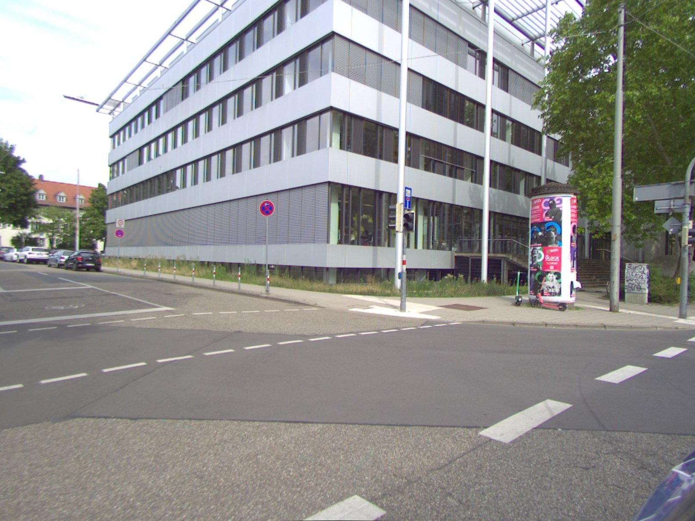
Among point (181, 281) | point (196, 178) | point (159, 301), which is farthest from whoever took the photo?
point (196, 178)

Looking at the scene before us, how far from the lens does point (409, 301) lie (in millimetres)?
14897

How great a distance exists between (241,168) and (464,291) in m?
18.4

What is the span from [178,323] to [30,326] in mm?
2848

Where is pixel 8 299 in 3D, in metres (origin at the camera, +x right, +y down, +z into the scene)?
(-10.30, 1.13, 12.89)

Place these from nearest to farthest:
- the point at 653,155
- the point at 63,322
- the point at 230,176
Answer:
1. the point at 63,322
2. the point at 653,155
3. the point at 230,176

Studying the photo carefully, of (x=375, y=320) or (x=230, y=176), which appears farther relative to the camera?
(x=230, y=176)

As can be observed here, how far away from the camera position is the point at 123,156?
51.8 metres

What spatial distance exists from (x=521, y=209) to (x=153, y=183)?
3468cm

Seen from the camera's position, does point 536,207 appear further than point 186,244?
No

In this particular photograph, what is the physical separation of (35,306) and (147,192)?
36314 mm

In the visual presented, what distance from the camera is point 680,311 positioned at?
15666mm

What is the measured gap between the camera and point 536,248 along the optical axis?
1526 cm

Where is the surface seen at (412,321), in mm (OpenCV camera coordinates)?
(1633, 1492, 10945)

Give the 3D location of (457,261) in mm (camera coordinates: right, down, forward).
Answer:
(7602, 61, 29919)

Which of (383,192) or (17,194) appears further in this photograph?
(17,194)

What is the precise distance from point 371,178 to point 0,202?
67326 millimetres

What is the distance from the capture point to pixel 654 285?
18.9 metres

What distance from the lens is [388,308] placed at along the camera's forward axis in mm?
13527

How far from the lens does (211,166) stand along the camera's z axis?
33720 mm

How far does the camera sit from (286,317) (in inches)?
419

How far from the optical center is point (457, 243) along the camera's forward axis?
3351cm

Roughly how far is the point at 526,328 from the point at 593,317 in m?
3.39
